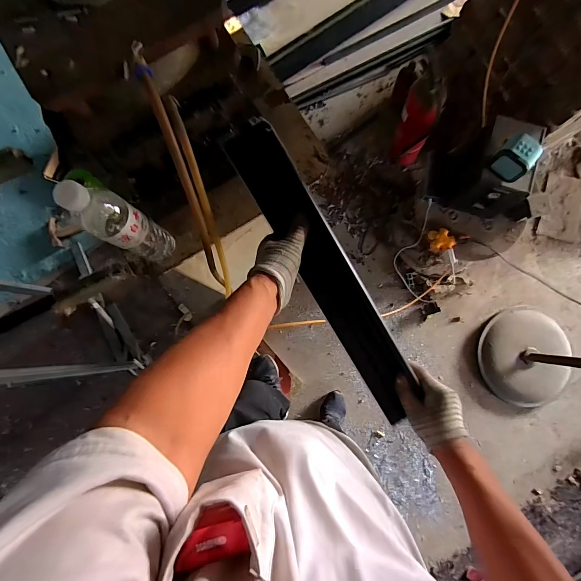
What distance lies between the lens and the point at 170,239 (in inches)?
22.74

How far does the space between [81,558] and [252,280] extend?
292mm

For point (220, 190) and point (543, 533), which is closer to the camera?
point (220, 190)

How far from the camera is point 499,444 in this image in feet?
4.457

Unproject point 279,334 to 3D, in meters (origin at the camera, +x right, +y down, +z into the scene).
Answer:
(-0.043, 0.196, 1.395)

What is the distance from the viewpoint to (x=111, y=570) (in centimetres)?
16.6

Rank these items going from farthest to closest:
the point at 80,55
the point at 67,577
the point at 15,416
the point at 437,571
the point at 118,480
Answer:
the point at 15,416, the point at 437,571, the point at 80,55, the point at 118,480, the point at 67,577

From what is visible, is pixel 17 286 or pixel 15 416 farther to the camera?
pixel 15 416

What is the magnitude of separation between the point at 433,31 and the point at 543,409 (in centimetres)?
181.0

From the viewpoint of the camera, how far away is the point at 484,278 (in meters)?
1.371

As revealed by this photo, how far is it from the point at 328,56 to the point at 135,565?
190.0cm

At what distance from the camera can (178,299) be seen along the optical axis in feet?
4.811

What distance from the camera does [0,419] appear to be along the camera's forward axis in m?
1.368

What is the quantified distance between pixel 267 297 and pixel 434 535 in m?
1.437

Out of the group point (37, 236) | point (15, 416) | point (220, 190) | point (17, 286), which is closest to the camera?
point (220, 190)

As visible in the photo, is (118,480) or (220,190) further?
(220,190)

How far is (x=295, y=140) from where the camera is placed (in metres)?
0.616

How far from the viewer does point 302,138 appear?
615 millimetres

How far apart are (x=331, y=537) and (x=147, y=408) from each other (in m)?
0.182

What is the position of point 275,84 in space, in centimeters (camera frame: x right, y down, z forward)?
(-2.5, -39.5, 63.5)

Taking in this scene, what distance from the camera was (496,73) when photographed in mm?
1007

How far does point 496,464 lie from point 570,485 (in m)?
0.315

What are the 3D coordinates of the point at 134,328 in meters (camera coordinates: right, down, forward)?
(-0.699, 0.177, 1.484)
